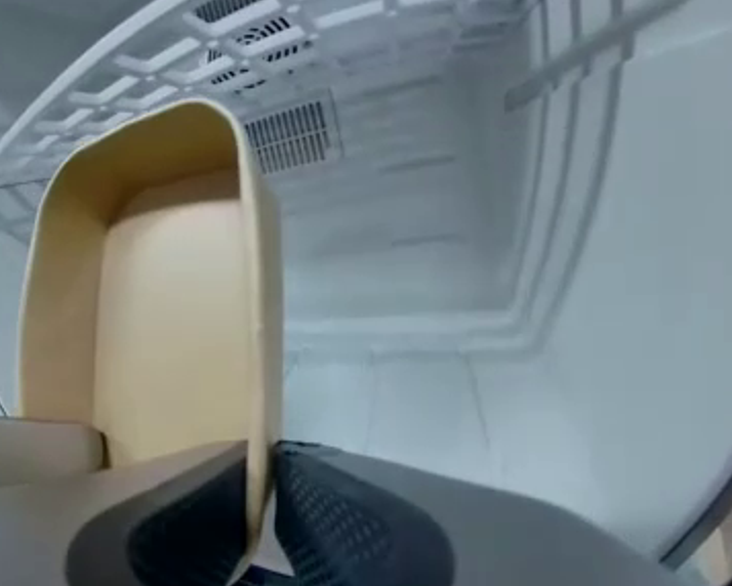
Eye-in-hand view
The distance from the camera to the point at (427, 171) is 23.6 cm.
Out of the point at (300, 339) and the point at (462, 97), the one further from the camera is the point at (300, 339).
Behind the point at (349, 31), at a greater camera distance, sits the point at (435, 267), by 14.7 cm.
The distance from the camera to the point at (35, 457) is 7.1 cm.
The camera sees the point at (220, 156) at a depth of 12.2 cm.
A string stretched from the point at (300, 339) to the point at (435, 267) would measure 14.1 cm.
